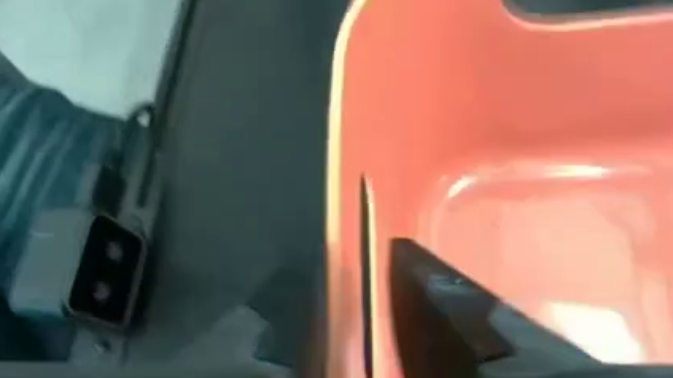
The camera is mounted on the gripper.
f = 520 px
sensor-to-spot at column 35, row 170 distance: 27 centimetres.
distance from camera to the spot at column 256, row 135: 26 centimetres.
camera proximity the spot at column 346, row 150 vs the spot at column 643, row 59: The spot at column 346, row 150.
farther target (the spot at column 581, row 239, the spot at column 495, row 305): The spot at column 581, row 239.
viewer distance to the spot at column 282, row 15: 29 centimetres.
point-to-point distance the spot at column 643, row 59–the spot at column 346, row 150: 12 centimetres.
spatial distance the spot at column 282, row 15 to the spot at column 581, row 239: 19 centimetres.
